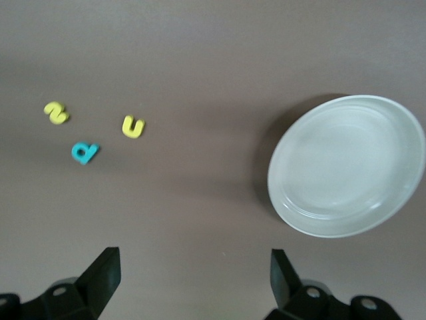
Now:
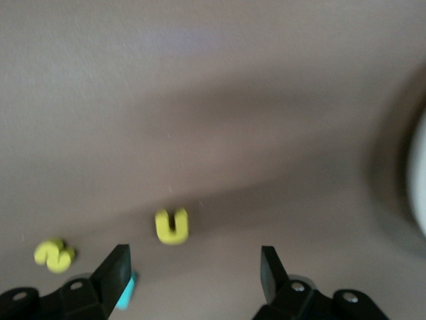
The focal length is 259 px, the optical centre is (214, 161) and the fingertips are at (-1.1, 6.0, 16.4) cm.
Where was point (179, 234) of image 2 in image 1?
[135, 132]
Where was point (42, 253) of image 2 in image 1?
[50, 107]
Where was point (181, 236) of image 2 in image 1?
[135, 133]
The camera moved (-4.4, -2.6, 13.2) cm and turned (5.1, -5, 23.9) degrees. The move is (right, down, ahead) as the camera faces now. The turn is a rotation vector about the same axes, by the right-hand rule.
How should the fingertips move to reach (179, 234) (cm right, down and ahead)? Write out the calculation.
Same point in image 1: (135, 132)
Lens distortion: small
Corrected for the turn = (135, 132) rotated by (-5.1, 5, -23.9) degrees = (158, 184)
Parallax in y = 184 - 234 = -50 px
Pixels from centre = 184 - 161 = 23 px
Depth = (focal length * move down - pixels from centre * move ahead) / parallax = (259 * (-2.6) - 23 * 13.2) / (-50) = (-673.4 - 303.6) / (-50) = -977 / (-50) = 19.5 cm
Right of the camera = (x - centre x) * depth / focal length = (179 - 214) * 19.5 / 259 = -2.6 cm
Down from the camera = (y - centre y) * depth / focal length = (234 - 161) * 19.5 / 259 = 5.5 cm
Offset = (right, down, depth) - fingertips = (-2.6, 5.5, 19.5) - (-1.1, 6.0, 16.4) = (-1.5, -0.5, 3.1) cm
Between the fingers? no
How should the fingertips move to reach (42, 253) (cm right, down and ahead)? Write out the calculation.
Same point in image 1: (50, 107)
Lens distortion: small
Corrected for the turn = (50, 107) rotated by (-5.1, 5, -23.9) degrees = (77, 195)
Parallax in y = 195 - 253 = -58 px
Pixels from centre = 195 - 161 = 34 px
Depth = (focal length * move down - pixels from centre * move ahead) / parallax = (259 * (-2.6) - 34 * 13.2) / (-58) = (-673.4 - 448.8) / (-58) = -1122.2 / (-58) = 19.3 cm
Right of the camera ~ -13.0 cm
Down from the camera ~ 7.0 cm
Offset = (right, down, depth) - fingertips = (-13.0, 7.0, 19.3) - (-1.1, 6.0, 16.4) = (-11.9, 1.0, 2.9) cm
Between the fingers? no
